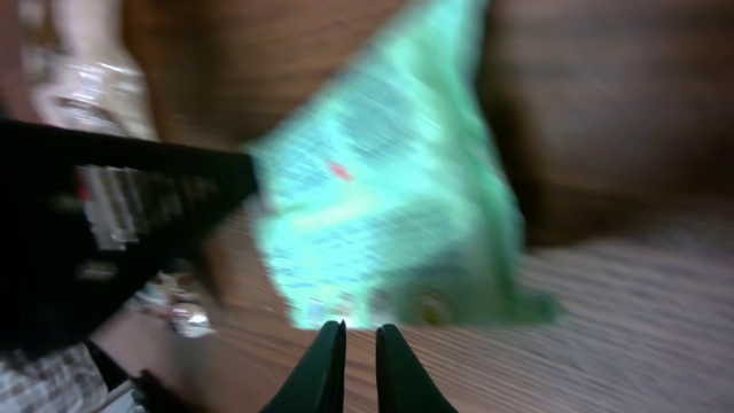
Q1. Seen from the camera, which is farther off, the spot at pixel (615,225) or the spot at pixel (49,24)?
A1. The spot at pixel (49,24).

Q2. Seen from the camera, which is farther off, the spot at pixel (718,161) or the spot at pixel (101,274)?
A2. The spot at pixel (101,274).

Q3. Give the depth of the spot at pixel (374,95) relative to the camera.
A3. Approximately 93 mm.

Q4. How distant is the spot at pixel (101,274) from the spot at pixel (609,220)?
A4. Approximately 144 mm.

Q5. Estimate the distance from the camera to the spot at pixel (711,85).
A5. Approximately 72 mm.

Q6. How far is the spot at pixel (718,161) located from the spot at pixel (711,85)?
A6. Approximately 15 mm.

Q7. Estimate depth: the spot at pixel (609,220).
A7. Approximately 91 mm.

Q8. How far from the spot at pixel (615,225) is the spot at pixel (374,95)?
A8. Approximately 67 mm.

